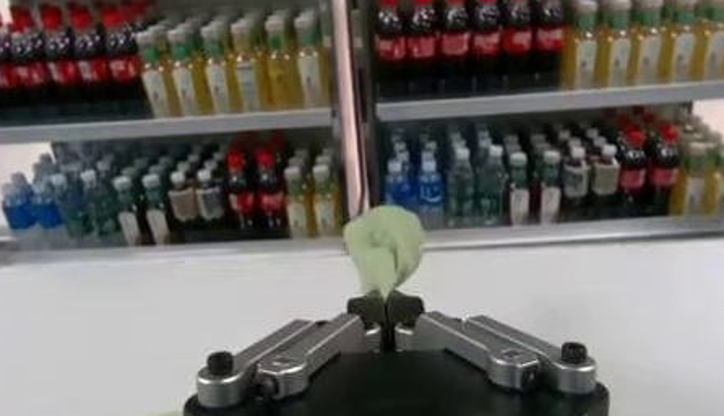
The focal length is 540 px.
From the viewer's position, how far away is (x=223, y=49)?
50.37 inches

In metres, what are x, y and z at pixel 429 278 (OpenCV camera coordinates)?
(0.057, 0.060, 0.451)

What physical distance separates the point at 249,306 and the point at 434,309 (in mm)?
148

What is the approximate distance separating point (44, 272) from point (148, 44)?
0.897m

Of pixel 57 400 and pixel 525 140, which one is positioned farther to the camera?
pixel 525 140

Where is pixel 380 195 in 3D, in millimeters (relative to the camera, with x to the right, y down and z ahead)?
(48, -29, 1338)

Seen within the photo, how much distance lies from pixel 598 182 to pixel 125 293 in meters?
1.127

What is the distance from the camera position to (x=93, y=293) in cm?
47.7

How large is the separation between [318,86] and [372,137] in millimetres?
179

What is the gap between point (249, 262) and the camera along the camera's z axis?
49.9 cm

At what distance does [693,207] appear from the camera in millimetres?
1273

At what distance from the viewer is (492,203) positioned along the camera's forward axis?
4.362 ft

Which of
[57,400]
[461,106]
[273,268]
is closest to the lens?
[57,400]

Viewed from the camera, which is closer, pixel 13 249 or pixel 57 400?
pixel 57 400

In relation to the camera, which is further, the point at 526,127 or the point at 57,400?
the point at 526,127

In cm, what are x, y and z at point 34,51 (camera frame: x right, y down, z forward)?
(-75.2, -36.0, 129.8)

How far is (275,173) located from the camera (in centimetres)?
136.0

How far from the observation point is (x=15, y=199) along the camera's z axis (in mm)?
1439

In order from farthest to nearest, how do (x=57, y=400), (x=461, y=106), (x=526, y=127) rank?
(x=526, y=127), (x=461, y=106), (x=57, y=400)

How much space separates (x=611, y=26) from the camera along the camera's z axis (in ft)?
3.836

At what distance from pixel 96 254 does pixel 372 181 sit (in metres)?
0.726

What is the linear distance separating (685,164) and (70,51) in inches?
58.24

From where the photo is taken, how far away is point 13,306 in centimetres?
46.9
